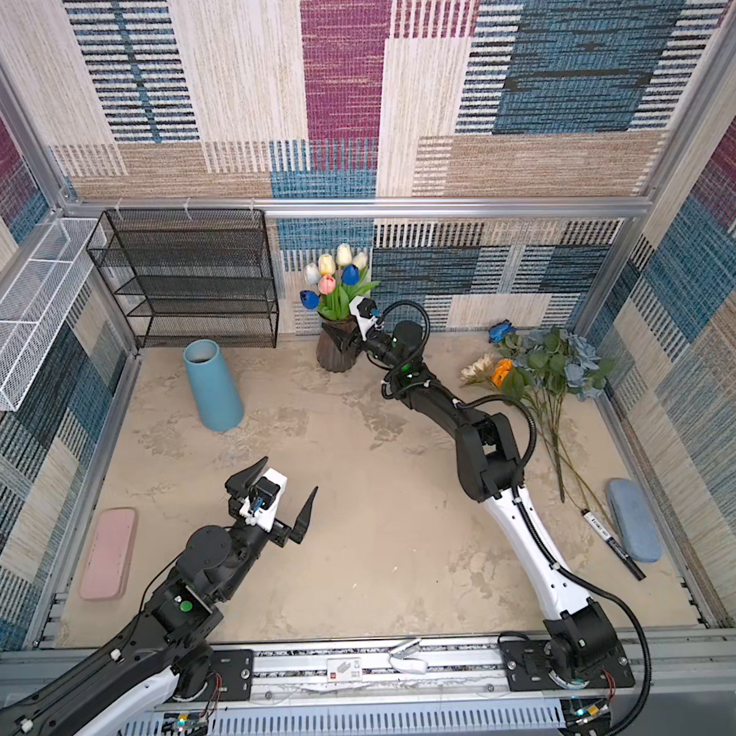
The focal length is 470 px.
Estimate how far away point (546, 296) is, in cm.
121.2
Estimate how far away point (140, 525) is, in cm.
91.5
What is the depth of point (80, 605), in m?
0.81
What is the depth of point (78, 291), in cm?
84.8
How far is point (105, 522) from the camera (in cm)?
88.7
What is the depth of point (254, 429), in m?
1.05
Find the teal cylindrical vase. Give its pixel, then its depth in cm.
(215, 391), 96.6 cm
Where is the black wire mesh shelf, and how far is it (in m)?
(178, 278), 1.130 m
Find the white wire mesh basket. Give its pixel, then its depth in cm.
(59, 265), 89.5 cm
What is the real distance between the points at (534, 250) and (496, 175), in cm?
23.3
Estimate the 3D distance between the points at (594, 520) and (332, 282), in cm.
68.4
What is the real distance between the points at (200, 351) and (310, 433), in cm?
30.1
